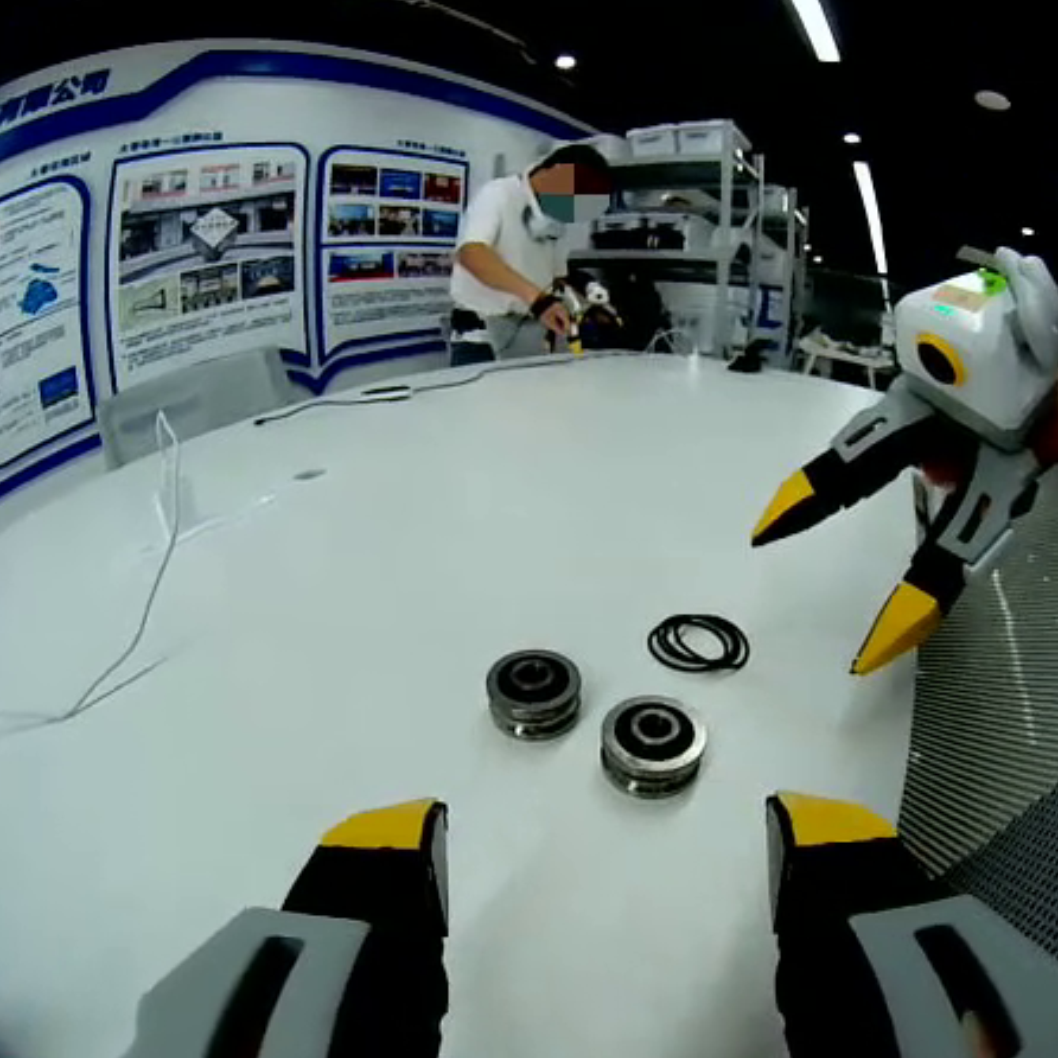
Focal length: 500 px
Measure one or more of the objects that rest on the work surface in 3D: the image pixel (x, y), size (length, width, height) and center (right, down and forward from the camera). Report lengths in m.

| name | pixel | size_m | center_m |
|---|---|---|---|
| metal pulley wheel | [653, 746] | [0.039, 0.038, 0.021] | [0.048, 0.087, 0.181] |
| metal pulley wheel | [530, 693] | [0.039, 0.034, 0.021] | [0.002, 0.074, 0.212] |

